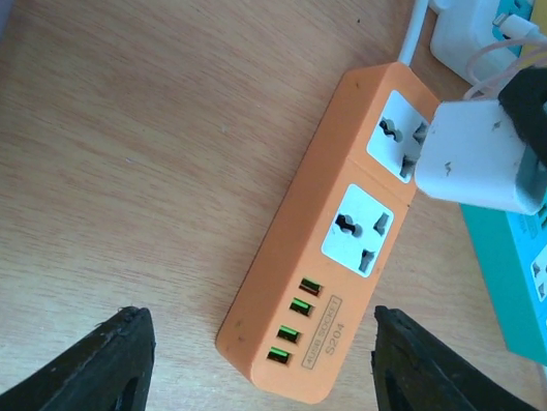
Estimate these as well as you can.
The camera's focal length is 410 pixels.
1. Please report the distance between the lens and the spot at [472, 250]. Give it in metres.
0.285
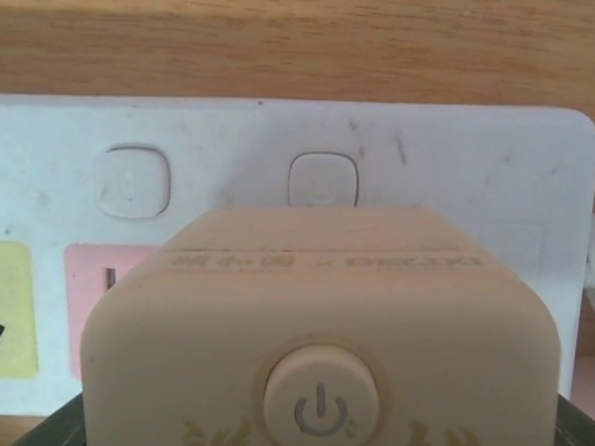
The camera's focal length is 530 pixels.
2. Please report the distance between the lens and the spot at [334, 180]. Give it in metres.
0.115
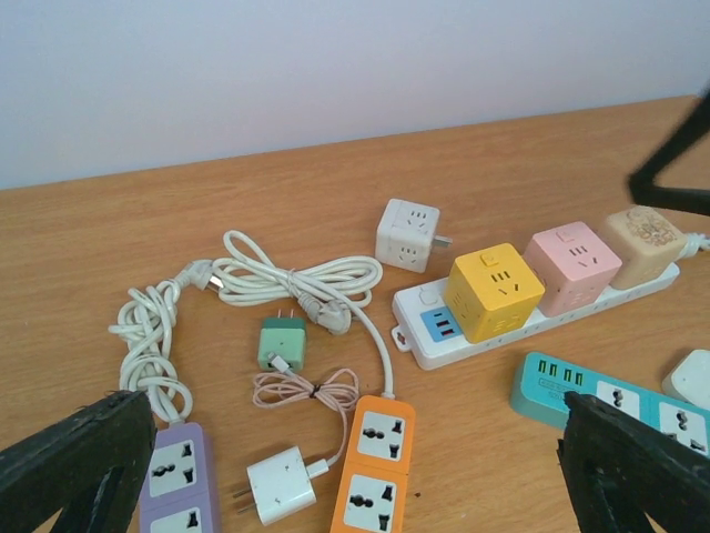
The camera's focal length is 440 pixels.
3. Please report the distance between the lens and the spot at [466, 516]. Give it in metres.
0.332
